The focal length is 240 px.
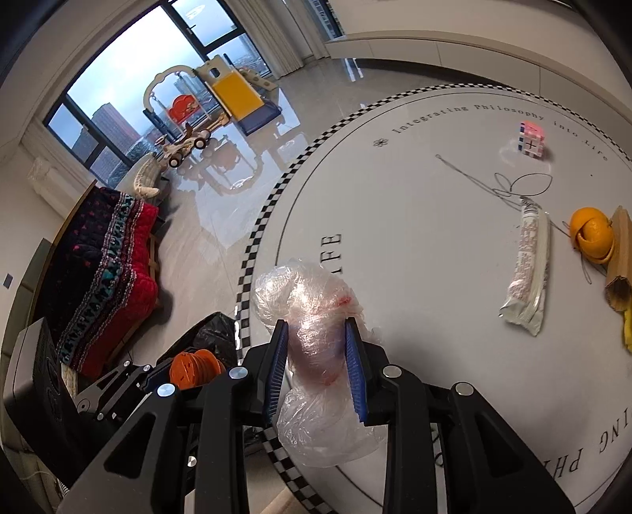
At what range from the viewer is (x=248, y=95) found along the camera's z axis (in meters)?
1.84

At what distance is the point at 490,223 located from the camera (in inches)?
8.09

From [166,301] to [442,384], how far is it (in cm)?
124.2

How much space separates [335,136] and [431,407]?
0.43 metres

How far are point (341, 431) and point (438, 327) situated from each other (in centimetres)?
13.4

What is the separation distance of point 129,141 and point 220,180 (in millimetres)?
2556

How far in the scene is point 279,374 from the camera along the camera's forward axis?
0.295 feet

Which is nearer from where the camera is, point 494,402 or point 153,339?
point 494,402

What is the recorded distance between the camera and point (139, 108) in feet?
6.87

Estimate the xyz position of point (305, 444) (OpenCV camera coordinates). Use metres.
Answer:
(-0.005, 0.083, 0.092)

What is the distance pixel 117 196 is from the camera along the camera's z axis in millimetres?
1077

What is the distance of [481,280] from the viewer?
186mm

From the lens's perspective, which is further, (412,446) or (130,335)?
(130,335)

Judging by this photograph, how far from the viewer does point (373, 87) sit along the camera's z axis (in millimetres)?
1354

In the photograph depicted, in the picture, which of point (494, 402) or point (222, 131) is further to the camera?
point (222, 131)

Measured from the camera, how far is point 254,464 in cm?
52.5

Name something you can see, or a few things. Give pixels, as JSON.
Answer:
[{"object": "printed foil wrapper", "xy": [527, 269]}]

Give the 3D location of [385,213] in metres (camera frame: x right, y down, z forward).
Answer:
(0.079, -0.061, 0.265)
